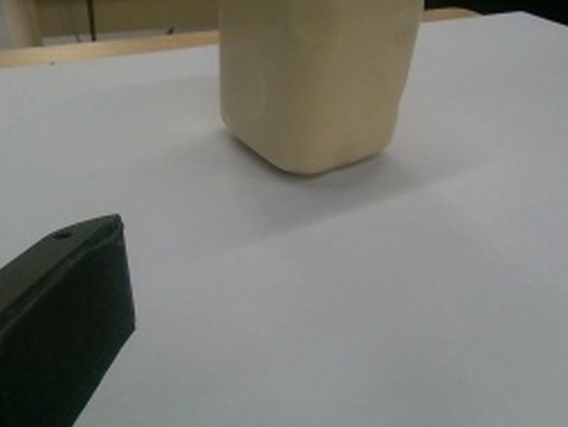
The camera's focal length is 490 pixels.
the spot at column 275, row 84 depth from viewpoint	237 millimetres.
d(the spot at column 335, row 365, the spot at column 234, row 102)	157 millimetres.
the spot at column 335, row 365 camera range	173 millimetres.
straight-line distance the spot at column 275, row 84 to the spot at column 234, row 198	60 millimetres.
